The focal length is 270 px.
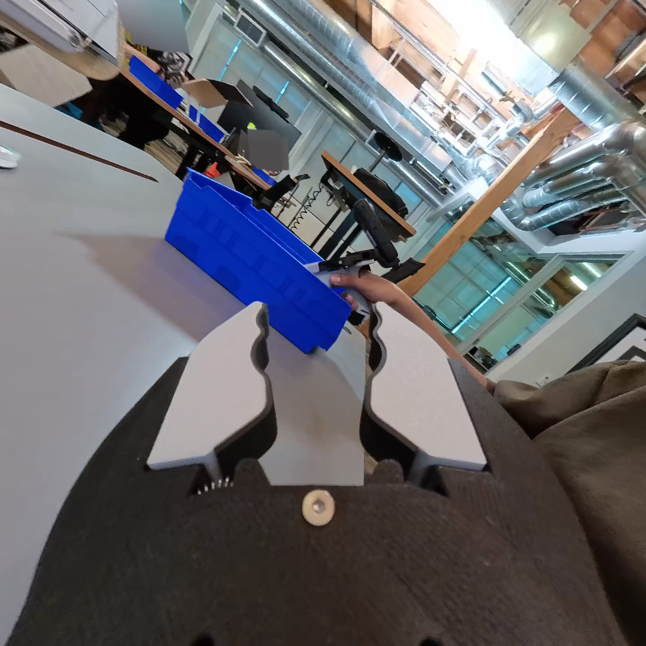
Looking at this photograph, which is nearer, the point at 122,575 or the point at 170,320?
the point at 122,575

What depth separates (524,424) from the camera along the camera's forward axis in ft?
1.18

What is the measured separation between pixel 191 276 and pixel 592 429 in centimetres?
50.1

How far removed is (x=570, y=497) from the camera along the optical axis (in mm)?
253

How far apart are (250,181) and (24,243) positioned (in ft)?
11.78

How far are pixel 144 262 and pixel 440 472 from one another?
352mm

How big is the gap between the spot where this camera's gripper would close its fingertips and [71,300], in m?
0.20

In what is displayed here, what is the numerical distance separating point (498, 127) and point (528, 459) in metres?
4.72

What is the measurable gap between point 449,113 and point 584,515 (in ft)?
17.05

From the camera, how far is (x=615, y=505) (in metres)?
0.23

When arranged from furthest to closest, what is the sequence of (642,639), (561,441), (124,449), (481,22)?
(481,22), (561,441), (642,639), (124,449)

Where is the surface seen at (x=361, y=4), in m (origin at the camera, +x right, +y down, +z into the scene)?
(0.551, -4.547, 3.874)

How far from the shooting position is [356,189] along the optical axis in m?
1.68

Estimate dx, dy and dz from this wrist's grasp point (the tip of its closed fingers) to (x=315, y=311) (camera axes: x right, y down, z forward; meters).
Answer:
(-0.010, -0.007, 0.230)

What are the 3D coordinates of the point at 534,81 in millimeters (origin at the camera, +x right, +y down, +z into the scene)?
(1587, -1809, 2031)

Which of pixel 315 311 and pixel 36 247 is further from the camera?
pixel 315 311

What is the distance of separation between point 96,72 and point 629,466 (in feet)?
2.11

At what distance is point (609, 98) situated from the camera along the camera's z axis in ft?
6.27

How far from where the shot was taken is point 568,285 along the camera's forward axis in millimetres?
3822

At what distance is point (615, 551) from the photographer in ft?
0.68

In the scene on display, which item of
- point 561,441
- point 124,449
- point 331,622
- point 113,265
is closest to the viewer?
point 331,622

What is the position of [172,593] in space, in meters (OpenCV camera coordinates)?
(-0.022, 0.040, 0.040)

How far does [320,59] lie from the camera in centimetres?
456.9

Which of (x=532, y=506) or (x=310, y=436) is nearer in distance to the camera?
(x=532, y=506)

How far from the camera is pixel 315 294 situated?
14.43 inches

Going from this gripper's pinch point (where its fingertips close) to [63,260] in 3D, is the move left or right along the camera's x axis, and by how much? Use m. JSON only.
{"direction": "left", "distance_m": 0.219}

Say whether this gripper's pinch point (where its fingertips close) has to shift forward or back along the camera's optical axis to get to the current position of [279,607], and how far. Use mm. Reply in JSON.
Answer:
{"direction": "back", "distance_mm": 105}
